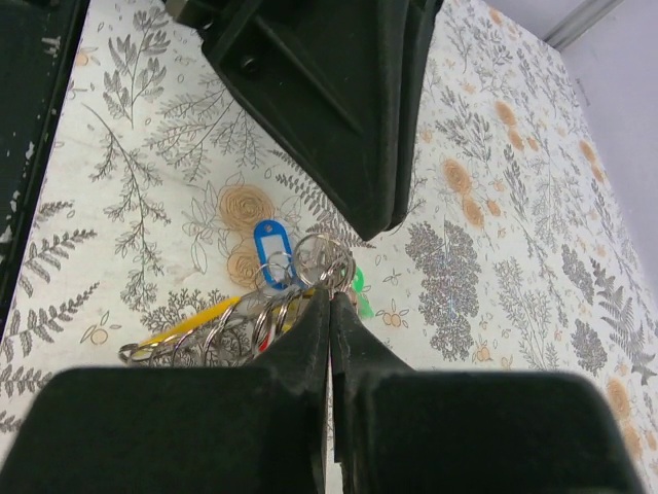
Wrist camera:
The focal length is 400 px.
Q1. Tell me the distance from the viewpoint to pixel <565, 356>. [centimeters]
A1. 39.5 cm

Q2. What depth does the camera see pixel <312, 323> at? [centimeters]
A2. 10.9 cm

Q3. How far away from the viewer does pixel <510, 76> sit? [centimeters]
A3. 57.4 cm

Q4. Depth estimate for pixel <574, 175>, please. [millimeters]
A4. 561 mm

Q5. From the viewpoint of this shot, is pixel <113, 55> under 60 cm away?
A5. yes

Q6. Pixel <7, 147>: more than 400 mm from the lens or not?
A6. no

